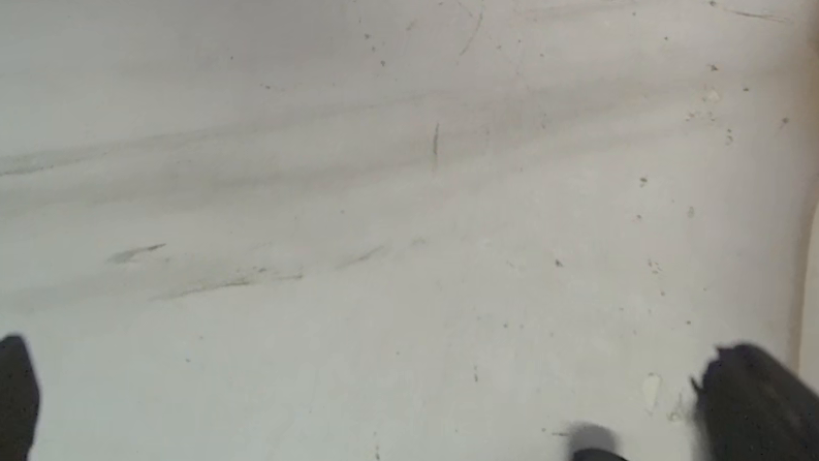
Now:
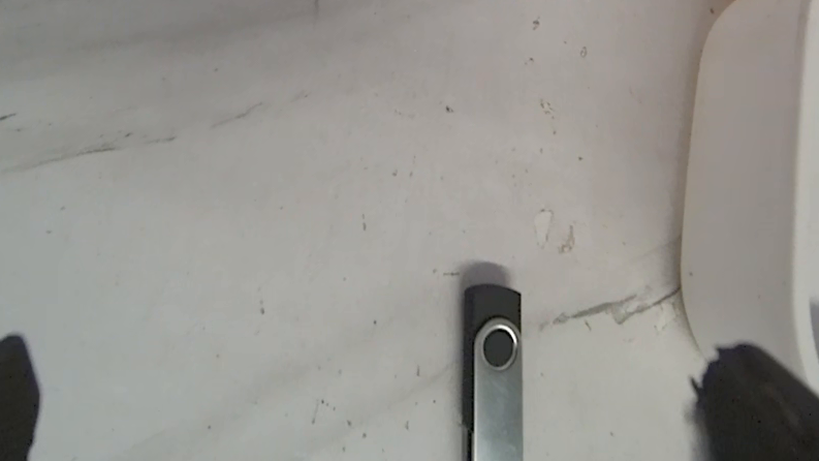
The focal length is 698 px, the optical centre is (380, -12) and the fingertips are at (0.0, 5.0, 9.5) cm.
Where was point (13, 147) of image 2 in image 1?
[161, 276]
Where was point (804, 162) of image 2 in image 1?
out of view
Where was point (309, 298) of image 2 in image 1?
[422, 447]
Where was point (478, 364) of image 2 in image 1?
out of view
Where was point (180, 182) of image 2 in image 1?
[306, 320]
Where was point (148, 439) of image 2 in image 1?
out of view
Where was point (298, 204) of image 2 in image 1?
[414, 349]
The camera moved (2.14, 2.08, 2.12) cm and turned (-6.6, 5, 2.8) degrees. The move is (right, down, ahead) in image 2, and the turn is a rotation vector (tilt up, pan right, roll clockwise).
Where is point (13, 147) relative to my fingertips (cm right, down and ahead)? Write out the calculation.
Same point in image 1: (161, 276)
Lens distortion: small
Without the rotation = (161, 276) rotated by (6.6, -5, -2.8) degrees = (115, 204)
Parallax in x = 115 - 13 = 102 px
Pixels from centre = 115 - 380 = -265 px
Depth = (focal length * move right - pixels from centre * move ahead) / parallax = (698 * 2.14 - (-265) * 2.12) / 102 = (1493.72 - (-561.8)) / 102 = 2055.52 / 102 = 20.2 cm
Right of the camera ~ -10.6 cm
Down from the camera ~ 4.3 cm
From the fingertips = (right, down, depth) - fingertips = (-10.6, 4.3, 20.2) - (0.0, 5.0, 9.5) = (-10.6, -0.7, 10.7) cm
Between the fingers? no
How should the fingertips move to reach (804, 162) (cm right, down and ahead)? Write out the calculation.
Same point in image 1: out of view, so can't triangulate
Depth ~ 20.9 cm
Right of the camera ~ 12.7 cm
Down from the camera ~ 4.9 cm
From the fingertips = (right, down, depth) - fingertips = (12.7, 4.9, 20.9) - (0.0, 5.0, 9.5) = (12.7, -0.1, 11.4) cm
Between the fingers? no
